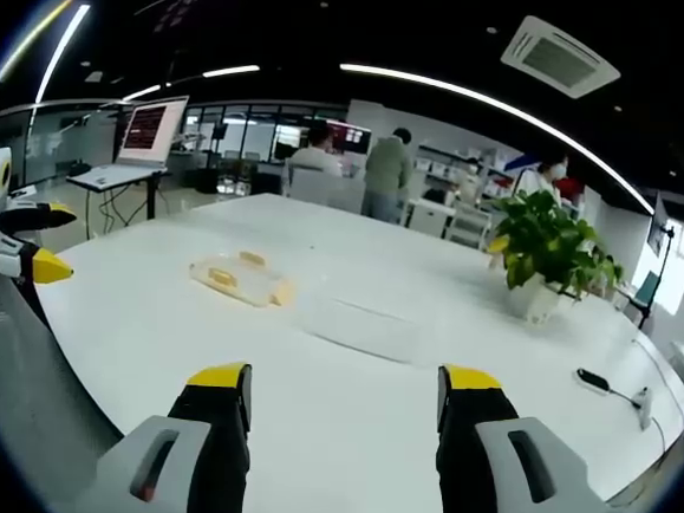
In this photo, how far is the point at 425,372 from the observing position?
1.001ft

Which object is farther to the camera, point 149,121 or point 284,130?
point 284,130

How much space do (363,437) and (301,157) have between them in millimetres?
2186

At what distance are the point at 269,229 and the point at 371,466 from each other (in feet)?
2.190

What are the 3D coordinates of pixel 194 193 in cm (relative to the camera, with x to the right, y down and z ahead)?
(-287.1, -124.0, 416.4)

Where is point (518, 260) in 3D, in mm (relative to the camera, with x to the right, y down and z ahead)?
(415, 9, 485)

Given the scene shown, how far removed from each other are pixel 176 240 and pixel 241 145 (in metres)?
5.714

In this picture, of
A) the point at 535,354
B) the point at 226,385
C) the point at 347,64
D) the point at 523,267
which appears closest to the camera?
the point at 226,385

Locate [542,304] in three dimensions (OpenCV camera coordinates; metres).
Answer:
(0.461, 0.109, 0.430)

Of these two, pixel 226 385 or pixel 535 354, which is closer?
pixel 226 385

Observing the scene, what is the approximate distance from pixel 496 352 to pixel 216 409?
46.0 cm

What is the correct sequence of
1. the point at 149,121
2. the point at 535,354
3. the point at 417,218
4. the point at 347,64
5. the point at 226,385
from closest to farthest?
the point at 226,385 < the point at 535,354 < the point at 149,121 < the point at 417,218 < the point at 347,64

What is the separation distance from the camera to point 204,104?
4.686 m

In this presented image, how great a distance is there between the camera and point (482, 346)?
38.1cm

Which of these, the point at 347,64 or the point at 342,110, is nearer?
the point at 347,64

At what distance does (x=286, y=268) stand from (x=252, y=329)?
0.679ft

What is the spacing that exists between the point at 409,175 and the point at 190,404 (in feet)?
9.304

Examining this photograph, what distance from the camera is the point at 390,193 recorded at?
8.589 feet

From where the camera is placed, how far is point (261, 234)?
671 millimetres

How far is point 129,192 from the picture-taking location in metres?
3.448

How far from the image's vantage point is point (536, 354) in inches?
14.69

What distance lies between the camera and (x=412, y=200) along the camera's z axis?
10.099 feet

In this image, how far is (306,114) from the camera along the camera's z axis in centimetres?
523.8
